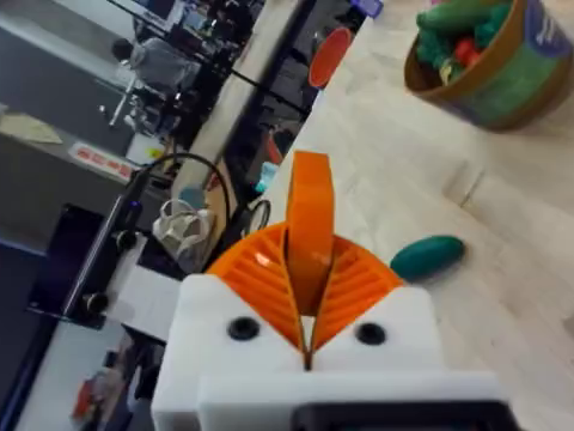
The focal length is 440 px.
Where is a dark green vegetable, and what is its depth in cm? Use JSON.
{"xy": [428, 254], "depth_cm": 43.4}
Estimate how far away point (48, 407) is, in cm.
206.4
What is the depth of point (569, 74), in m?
0.409
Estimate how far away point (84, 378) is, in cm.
222.1
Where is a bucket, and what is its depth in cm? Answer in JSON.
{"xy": [492, 54], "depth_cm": 37.1}
